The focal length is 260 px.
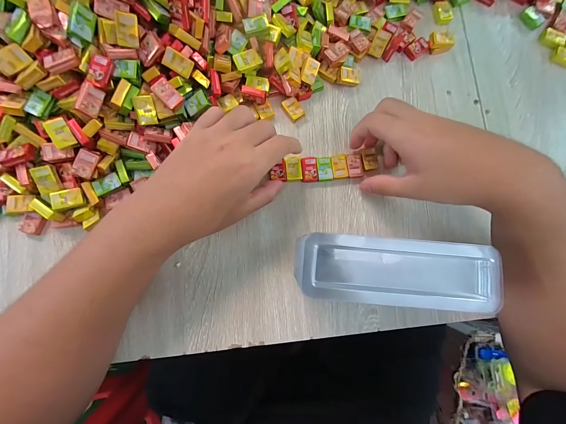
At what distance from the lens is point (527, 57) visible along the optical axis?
1.057 ft

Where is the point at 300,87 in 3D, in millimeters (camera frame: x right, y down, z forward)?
(21, -142, 292)

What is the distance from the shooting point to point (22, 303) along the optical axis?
19.2 centimetres

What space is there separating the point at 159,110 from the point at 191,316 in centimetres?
20.9

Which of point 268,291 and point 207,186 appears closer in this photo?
point 207,186

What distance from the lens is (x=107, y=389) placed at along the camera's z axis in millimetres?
683

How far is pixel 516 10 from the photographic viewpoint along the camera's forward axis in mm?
333

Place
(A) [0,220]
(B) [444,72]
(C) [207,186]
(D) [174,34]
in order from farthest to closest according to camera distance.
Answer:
(B) [444,72], (A) [0,220], (D) [174,34], (C) [207,186]

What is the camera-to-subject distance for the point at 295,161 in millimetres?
281

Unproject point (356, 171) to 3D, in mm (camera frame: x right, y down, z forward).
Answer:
(81, -45, 281)

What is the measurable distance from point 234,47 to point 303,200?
0.177 meters

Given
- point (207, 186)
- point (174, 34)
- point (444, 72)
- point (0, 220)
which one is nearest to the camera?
point (207, 186)

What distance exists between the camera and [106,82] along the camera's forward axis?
231mm

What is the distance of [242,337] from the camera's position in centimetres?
25.9

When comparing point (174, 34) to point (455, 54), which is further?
point (455, 54)

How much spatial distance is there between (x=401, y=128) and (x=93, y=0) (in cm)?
28.8

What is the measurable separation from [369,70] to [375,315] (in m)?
0.282

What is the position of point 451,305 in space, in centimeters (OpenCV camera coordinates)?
(12.9, 7.1, 19.6)

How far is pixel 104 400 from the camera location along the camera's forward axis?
2.019 feet

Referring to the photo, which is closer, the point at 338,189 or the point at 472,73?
the point at 338,189

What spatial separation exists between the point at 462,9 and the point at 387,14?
0.105 metres

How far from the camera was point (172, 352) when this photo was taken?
25.5 cm
